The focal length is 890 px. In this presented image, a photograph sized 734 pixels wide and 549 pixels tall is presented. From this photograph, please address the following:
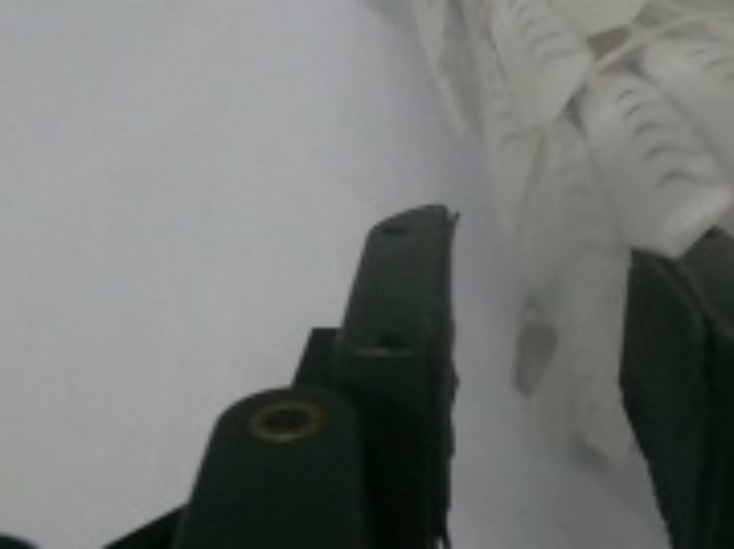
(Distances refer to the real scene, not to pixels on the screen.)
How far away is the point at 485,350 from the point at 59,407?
7.7 cm

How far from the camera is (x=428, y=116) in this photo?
6.39 inches

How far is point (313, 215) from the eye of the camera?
0.162 meters

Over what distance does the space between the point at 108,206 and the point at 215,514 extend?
4.89 inches

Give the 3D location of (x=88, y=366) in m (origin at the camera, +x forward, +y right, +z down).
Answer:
(0.166, -0.049, 0.016)

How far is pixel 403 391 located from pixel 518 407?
6.4 cm

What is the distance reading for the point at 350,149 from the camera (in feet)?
0.541

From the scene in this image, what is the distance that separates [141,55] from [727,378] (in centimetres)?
15.2

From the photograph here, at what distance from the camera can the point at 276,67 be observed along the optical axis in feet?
0.584

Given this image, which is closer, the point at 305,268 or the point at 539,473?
the point at 539,473

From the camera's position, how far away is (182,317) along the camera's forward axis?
0.536 feet

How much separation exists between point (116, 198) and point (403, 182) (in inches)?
2.28

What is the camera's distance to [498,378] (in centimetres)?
14.0

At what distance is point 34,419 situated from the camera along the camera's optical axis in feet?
0.542

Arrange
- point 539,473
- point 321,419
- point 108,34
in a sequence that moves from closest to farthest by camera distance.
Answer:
point 321,419 < point 539,473 < point 108,34

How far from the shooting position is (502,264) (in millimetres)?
147

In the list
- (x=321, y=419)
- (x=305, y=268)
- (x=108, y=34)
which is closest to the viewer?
(x=321, y=419)

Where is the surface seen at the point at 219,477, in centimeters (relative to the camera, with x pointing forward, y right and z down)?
(6.7, -1.1, 1.5)

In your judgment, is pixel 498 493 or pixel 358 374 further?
pixel 498 493

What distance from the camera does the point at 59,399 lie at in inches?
6.50

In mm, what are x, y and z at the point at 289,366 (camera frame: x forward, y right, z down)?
(153, -13, 15)

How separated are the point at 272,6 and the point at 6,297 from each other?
7.7 centimetres
